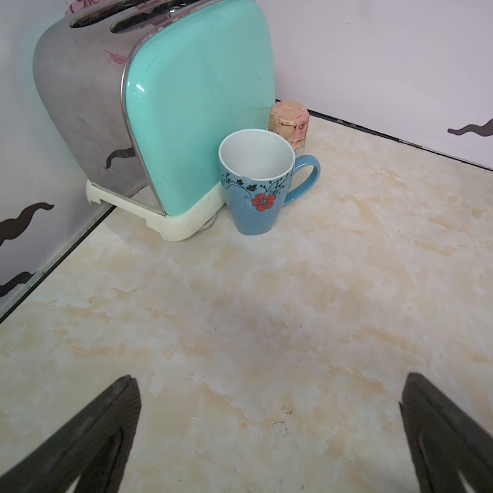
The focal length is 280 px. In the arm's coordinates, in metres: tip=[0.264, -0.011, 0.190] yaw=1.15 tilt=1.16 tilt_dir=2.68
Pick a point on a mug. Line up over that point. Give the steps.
Mug: pixel (256, 183)
Going straight down, the gripper lands at: (248, 444)
Offset right in the picture ≈ -0.001 m
Offset up in the picture ≈ 0.191 m
Picture right, in the arm's axes = (cos(yaw), sin(yaw)) = (cos(1.15), sin(1.15)) = (0.408, 0.913)
Picture up, in the arm's axes = (-sin(yaw), cos(yaw)) = (-0.913, 0.408)
Move = offset right × picture right + offset up × picture up = -0.001 × (0.408, 0.913) + 0.191 × (-0.913, 0.408) = (-0.175, 0.077) m
Target = tip + move = (0.264, -0.011) + (-0.175, 0.077) = (0.089, 0.066) m
Distance to move = √((-0.175)² + 0.077²) = 0.191 m
Already lined up (within 0.02 m)? 0.191 ≥ 0.02, so no
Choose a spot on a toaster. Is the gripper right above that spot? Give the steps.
Toaster: pixel (167, 106)
Going straight down, the gripper lands at: (248, 444)
Offset right in the picture ≈ -0.087 m
Offset up in the picture ≈ 0.223 m
Picture right, in the arm's axes = (cos(yaw), sin(yaw)) = (cos(1.15), sin(1.15)) = (0.408, 0.913)
Picture up, in the arm's axes = (-sin(yaw), cos(yaw)) = (-0.913, 0.408)
Move = offset right × picture right + offset up × picture up = -0.087 × (0.408, 0.913) + 0.223 × (-0.913, 0.408) = (-0.239, 0.012) m
Target = tip + move = (0.264, -0.011) + (-0.239, 0.012) = (0.025, 0.001) m
Distance to move = √((-0.239)² + 0.012²) = 0.239 m
Lined up (within 0.02 m)? 0.239 ≥ 0.02, so no
